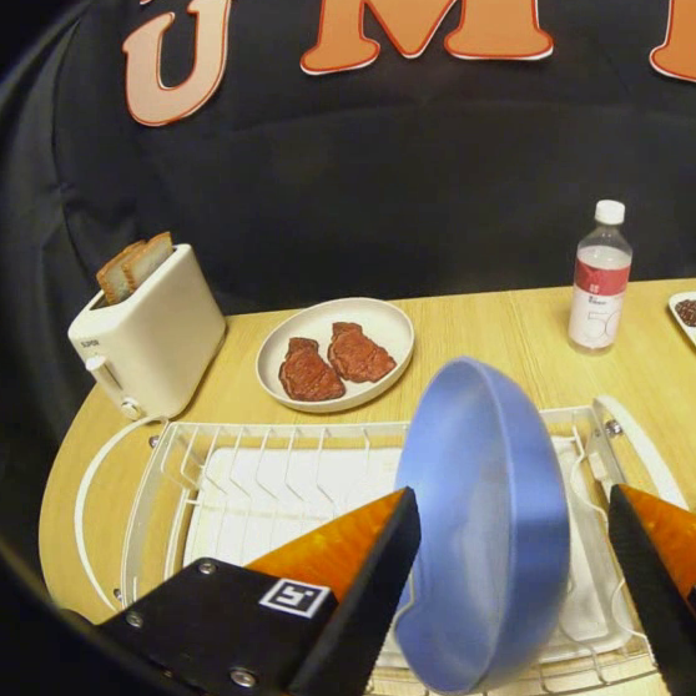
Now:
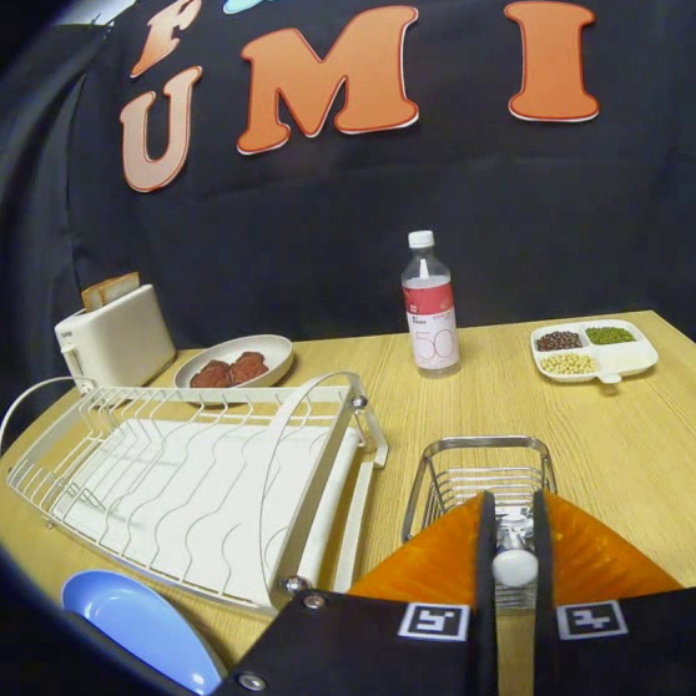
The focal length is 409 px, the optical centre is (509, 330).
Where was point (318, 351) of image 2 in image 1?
[427, 317]
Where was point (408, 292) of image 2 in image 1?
[590, 270]
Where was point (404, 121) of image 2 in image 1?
[536, 53]
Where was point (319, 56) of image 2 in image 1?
out of view
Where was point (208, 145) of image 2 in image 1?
[254, 66]
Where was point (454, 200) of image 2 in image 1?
[579, 147]
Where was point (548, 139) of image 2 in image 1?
[681, 98]
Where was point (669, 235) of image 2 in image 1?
out of view
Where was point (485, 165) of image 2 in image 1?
[619, 115]
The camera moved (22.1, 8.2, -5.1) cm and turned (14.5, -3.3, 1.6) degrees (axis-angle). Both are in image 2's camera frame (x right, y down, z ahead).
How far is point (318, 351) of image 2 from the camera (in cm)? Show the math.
In image 1: (427, 317)
Lens distortion: too large to triangulate
Depth by eye ~ 58.4 cm
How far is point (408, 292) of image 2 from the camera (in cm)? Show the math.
In image 1: (590, 270)
Lens distortion: too large to triangulate
Depth by eye ~ 45.5 cm
